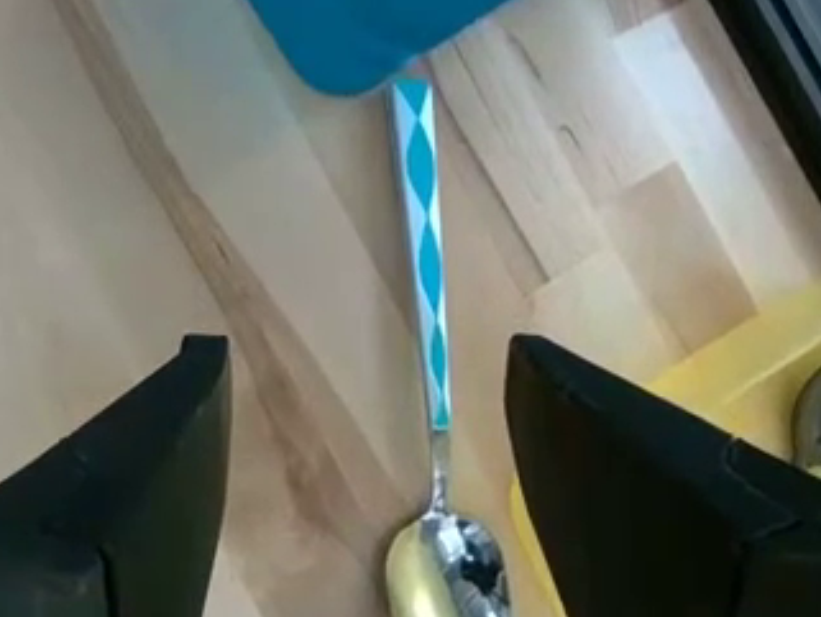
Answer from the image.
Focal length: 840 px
Q: Forward distance along the gripper's pointing direction, fingertips to the light-blue handle at 413,90? Reply in plain English.
A: Roughly 192 mm ahead of the tips.
Q: I'm trying to aim at the light-blue handle at 413,90 — tell me the sideways and up/down shift. Reply in plain English.
A: Move the gripper 25 mm to the right and 1 mm up.
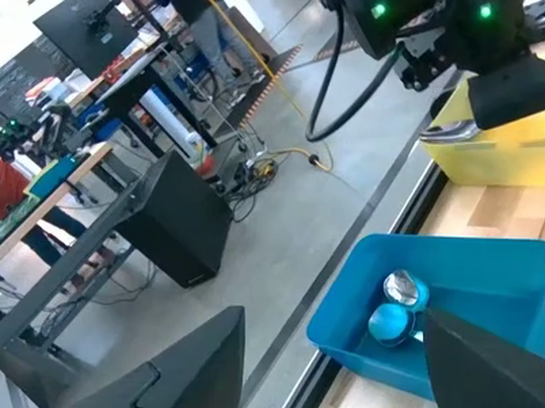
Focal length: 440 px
Q: Forward distance along the gripper's pointing direction, fingertips to the blue bin at 491,278? Reply in plain English.
A: Roughly 241 mm ahead of the tips.
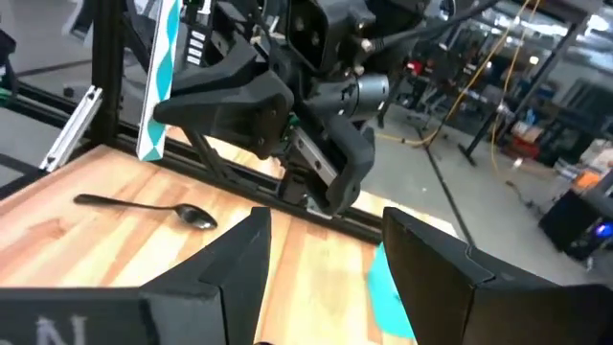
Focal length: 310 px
Q: Forward distance along the gripper's pointing direction, fingertips to the spoon at 194,216? Reply in plain English.
A: Roughly 331 mm ahead of the tips.
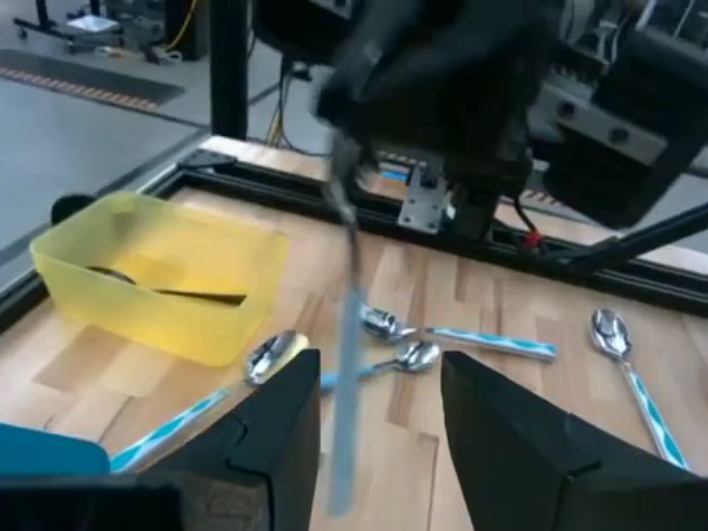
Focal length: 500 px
Q: Forward distance along the gripper's pointing direction, fingertips to the blue handle at 665,440? Reply in plain English.
A: Roughly 239 mm ahead of the tips.
